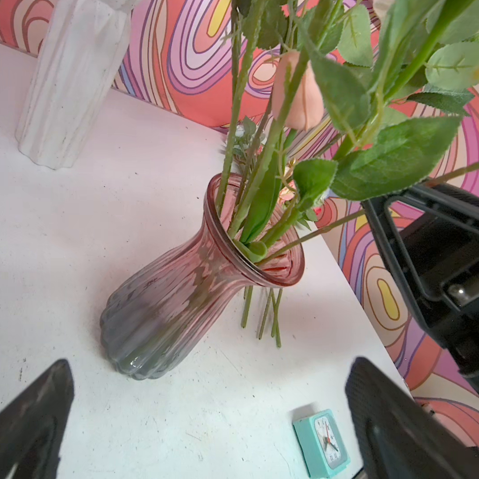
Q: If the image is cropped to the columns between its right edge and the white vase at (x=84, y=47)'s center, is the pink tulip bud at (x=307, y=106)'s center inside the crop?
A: yes
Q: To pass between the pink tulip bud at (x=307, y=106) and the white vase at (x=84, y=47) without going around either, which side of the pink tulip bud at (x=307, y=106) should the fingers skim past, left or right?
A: left
